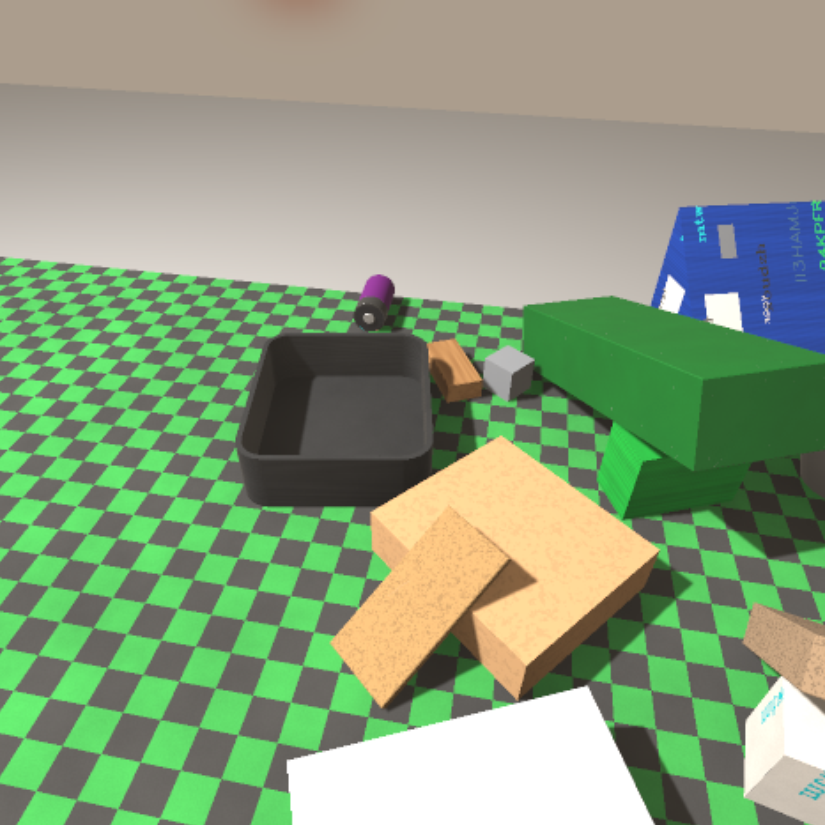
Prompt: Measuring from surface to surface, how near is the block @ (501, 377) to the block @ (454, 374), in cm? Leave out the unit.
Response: 0.5

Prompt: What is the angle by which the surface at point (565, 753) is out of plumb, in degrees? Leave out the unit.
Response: 90

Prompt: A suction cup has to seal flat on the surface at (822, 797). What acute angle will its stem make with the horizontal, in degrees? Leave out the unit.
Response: 0

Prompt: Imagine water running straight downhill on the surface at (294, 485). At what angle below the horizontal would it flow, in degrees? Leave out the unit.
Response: 90

